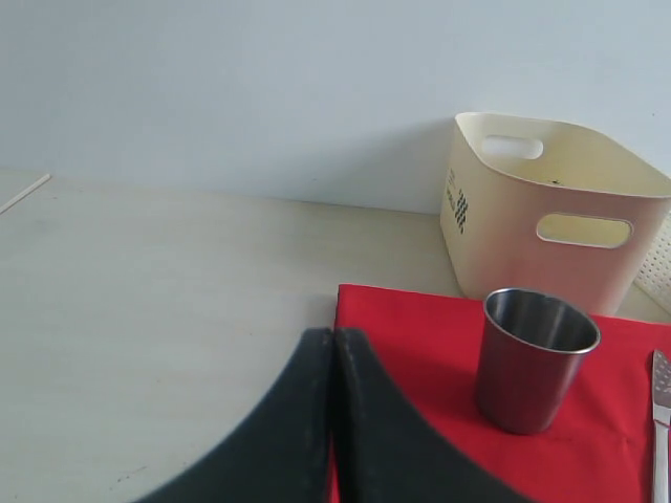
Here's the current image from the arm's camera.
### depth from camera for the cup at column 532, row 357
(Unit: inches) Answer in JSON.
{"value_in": 12.9}

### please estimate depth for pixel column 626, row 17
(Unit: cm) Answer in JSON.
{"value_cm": 59.1}

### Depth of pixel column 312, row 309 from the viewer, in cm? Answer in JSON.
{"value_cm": 48.3}

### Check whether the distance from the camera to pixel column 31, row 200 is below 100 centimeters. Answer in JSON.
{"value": true}

